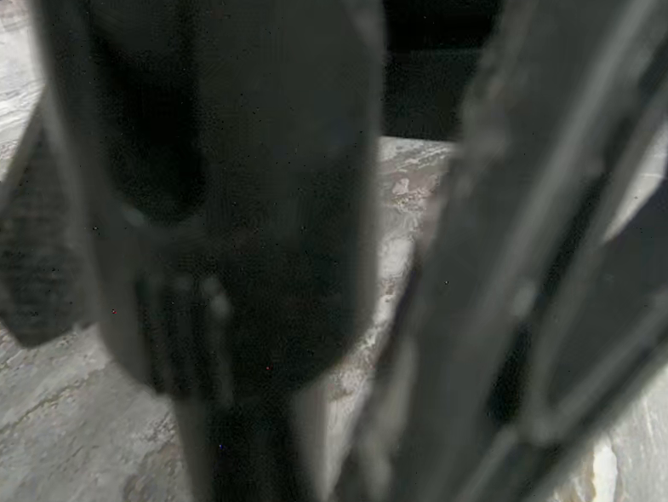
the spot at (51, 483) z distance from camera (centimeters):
17
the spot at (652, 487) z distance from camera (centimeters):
18
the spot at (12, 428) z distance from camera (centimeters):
19
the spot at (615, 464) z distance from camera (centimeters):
19
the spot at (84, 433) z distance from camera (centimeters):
19
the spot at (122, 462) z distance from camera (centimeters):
18
